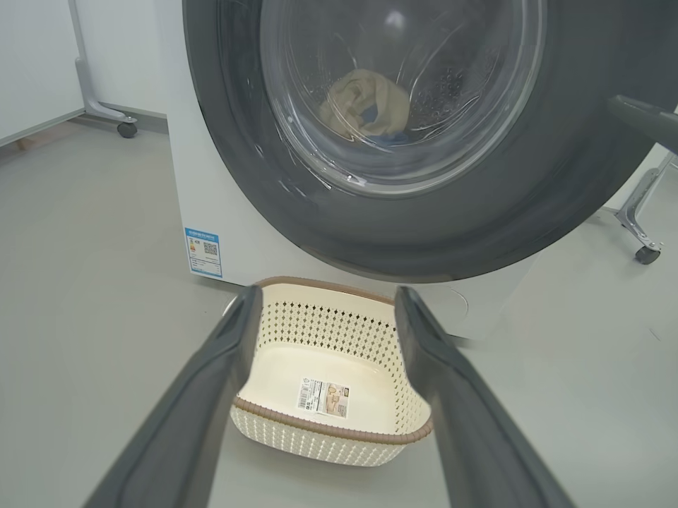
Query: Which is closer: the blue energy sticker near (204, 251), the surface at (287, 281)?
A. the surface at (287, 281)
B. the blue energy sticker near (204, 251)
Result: A. the surface at (287, 281)
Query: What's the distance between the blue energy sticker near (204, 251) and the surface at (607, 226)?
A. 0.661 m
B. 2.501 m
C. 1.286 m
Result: C. 1.286 m
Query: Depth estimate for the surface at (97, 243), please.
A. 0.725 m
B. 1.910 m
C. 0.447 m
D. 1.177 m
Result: A. 0.725 m
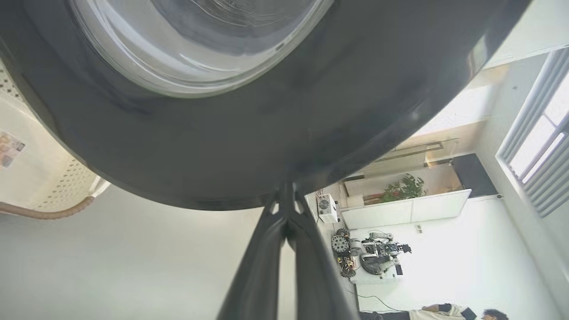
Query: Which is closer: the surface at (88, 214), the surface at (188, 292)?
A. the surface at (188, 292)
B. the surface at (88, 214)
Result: B. the surface at (88, 214)
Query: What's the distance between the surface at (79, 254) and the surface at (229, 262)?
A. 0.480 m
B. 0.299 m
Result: A. 0.480 m
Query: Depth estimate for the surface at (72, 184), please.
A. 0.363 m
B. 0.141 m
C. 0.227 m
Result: A. 0.363 m
